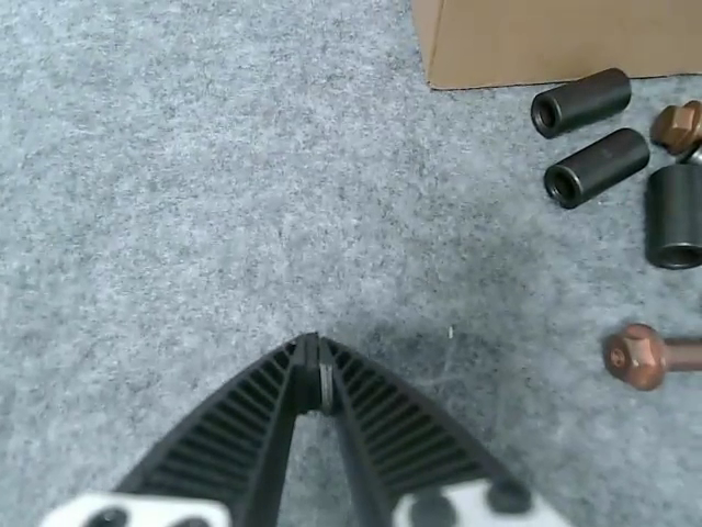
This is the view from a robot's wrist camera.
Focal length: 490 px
Q: How far does pixel 68,272 sit from the sleeves at pixel 598,167?
A: I'd say 195 mm.
Q: Pixel 627,387 is how far from the camera?
A: It's about 161 mm away.
Q: Does pixel 276,57 fall at a range of less than 100 mm from the camera? (Y/N)
A: N
Q: Pick the nearer of pixel 626,451 and pixel 68,272.
A: Pixel 626,451 is closest.
Q: Any idea how far pixel 627,387 is from pixel 529,240?
A: That's roughly 58 mm.
Q: How far from the camera would you say the sleeves at pixel 598,167 is?
A: Estimated at 179 mm.
Q: Is pixel 529,240 nearer than 100 mm to the camera or not? (Y/N)
A: N
